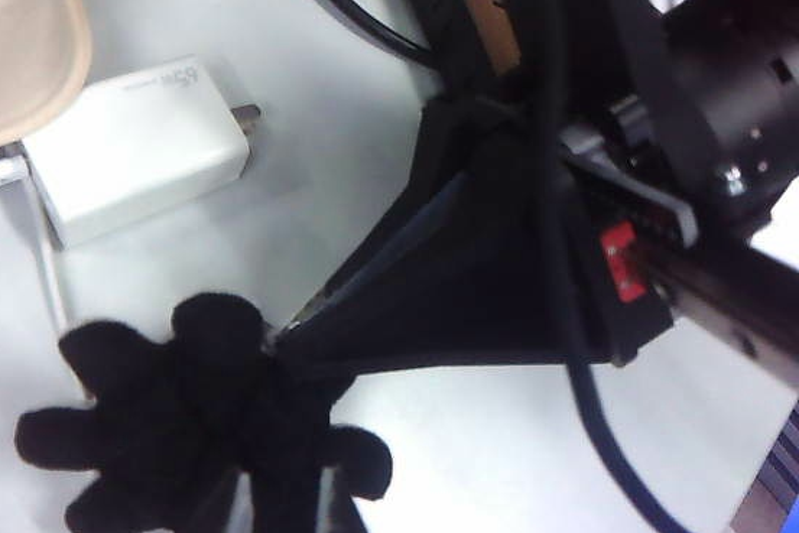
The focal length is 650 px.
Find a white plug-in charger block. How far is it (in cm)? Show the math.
Position in the image: (149, 139)
Opposite edges: (36, 184), (227, 106)
Apparent size = sqrt((227 - 36)**2 + (184 - 106)**2) = 206 px
True size ~ 6.7 cm
Depth = focal length * true size / apparent size = 650 * 6.7 / 206 = 21.1 cm
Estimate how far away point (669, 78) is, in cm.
14.6
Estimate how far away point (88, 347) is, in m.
0.165
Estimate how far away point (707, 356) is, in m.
0.302
